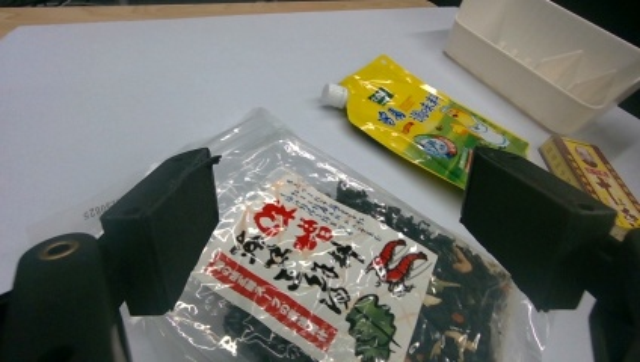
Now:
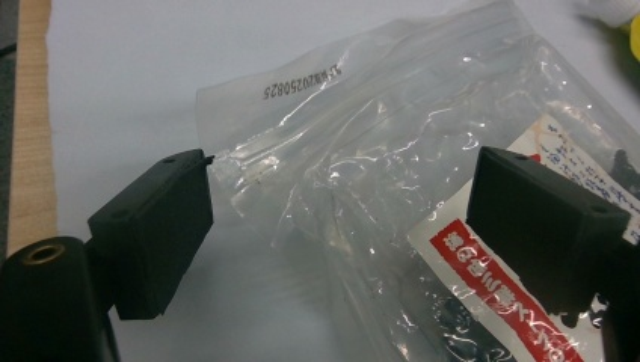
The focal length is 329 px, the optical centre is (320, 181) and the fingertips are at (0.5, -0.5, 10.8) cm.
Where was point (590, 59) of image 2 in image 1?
[332, 129]
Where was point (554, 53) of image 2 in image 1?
[294, 137]
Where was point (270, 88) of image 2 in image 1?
[88, 212]
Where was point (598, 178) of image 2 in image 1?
[322, 202]
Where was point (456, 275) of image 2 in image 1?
[217, 280]
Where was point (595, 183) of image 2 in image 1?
[319, 205]
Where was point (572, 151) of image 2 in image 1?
[303, 190]
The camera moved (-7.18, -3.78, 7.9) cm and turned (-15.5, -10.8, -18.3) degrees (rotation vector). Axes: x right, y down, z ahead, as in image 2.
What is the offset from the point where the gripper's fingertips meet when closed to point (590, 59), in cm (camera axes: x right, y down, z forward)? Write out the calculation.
Same point in image 1: (332, 129)
Lens distortion: small
Without the rotation = (332, 129) rotated by (15.5, 10.8, 18.3) degrees = (431, 47)
Parallax in x = 431 - 590 = -159 px
Pixels from centre = 431 - 320 = 111 px
Depth = (focal length * move right - pixels from centre * move ahead) / parallax = (329 * (-7.18) - 111 * 7.9) / (-159) = (-2362.22 - 876.9) / (-159) = -3239.12 / (-159) = 20.4 cm
Right of the camera ~ 17.0 cm
Down from the camera ~ -7.6 cm
From the fingertips = (right, down, depth) - fingertips = (17.0, -7.6, 20.4) - (0.5, -0.5, 10.8) = (16.5, -7.1, 9.6) cm
Would closing now pinch that exact spot? no
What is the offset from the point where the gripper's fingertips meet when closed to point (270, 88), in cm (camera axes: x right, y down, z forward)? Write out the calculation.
Same point in image 1: (88, 212)
Lens distortion: small
Without the rotation = (88, 212) rotated by (15.5, 10.8, 18.3) degrees = (179, 64)
Parallax in x = 179 - 270 = -91 px
Pixels from centre = 179 - 320 = -141 px
Depth = (focal length * move right - pixels from centre * move ahead) / parallax = (329 * (-7.18) - (-141) * 7.9) / (-91) = (-2362.22 - (-1113.9)) / (-91) = -1248.32 / (-91) = 13.7 cm
Right of the camera = (x - centre x) * depth / focal length = (270 - 320) * 13.7 / 329 = -2.1 cm
Down from the camera = (y - centre y) * depth / focal length = (88 - 181) * 13.7 / 329 = -3.9 cm
From the fingertips = (right, down, depth) - fingertips = (-2.1, -3.9, 13.7) - (0.5, -0.5, 10.8) = (-2.6, -3.4, 2.9) cm
Would closing now pinch that exact spot? no
